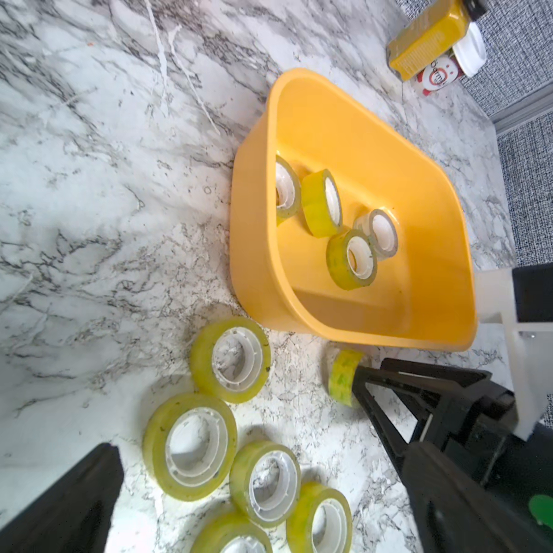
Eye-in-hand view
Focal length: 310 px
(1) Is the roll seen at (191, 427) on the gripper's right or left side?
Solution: left
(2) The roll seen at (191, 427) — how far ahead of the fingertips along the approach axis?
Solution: around 5.8 centimeters
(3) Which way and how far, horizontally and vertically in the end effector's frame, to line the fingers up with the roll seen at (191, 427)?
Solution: 3.7 centimeters to the left, then 5.9 centimeters down
